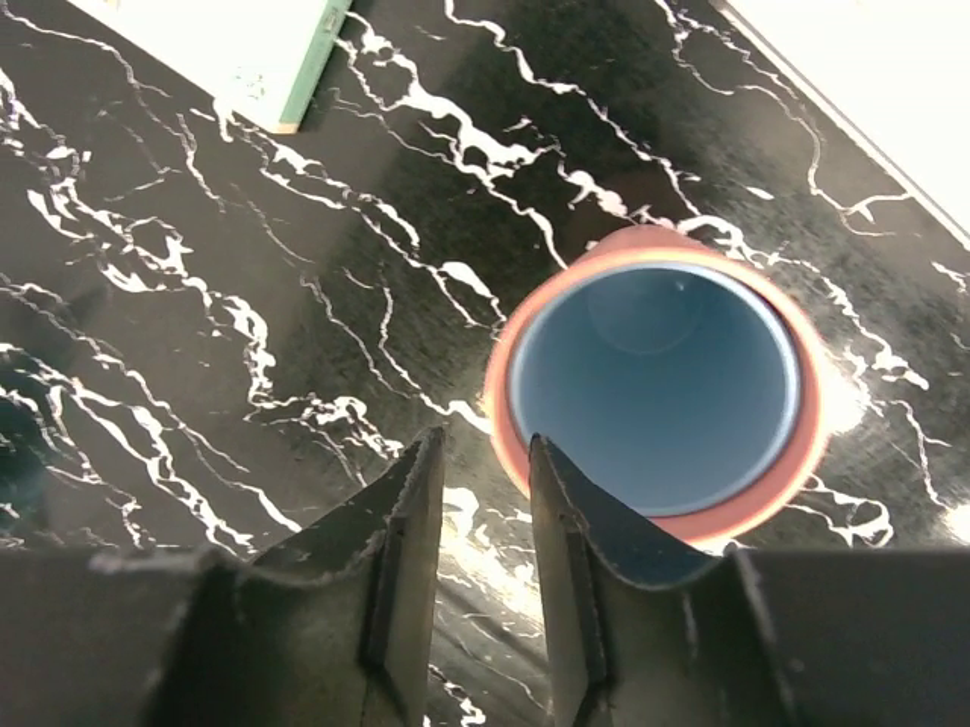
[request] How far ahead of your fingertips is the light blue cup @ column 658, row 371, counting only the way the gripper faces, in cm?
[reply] 8.0 cm
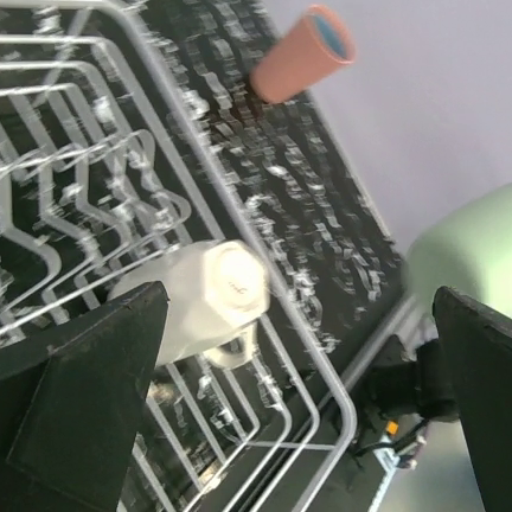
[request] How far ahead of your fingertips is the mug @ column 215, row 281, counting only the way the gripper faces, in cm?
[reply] 9.5 cm
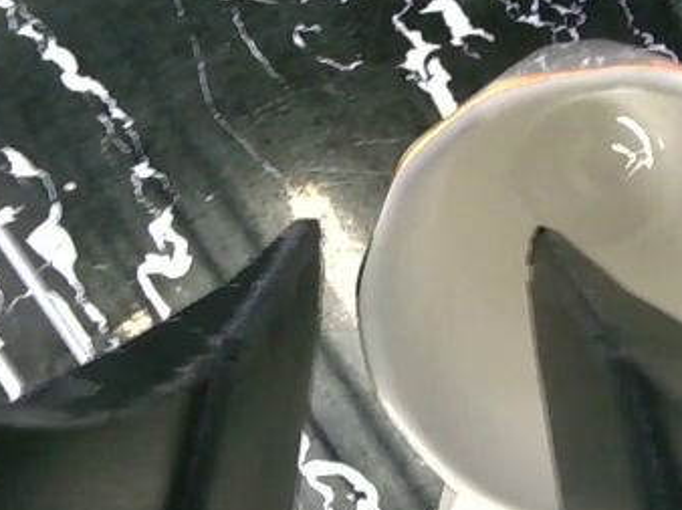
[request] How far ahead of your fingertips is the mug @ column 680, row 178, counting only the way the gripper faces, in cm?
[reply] 4.7 cm
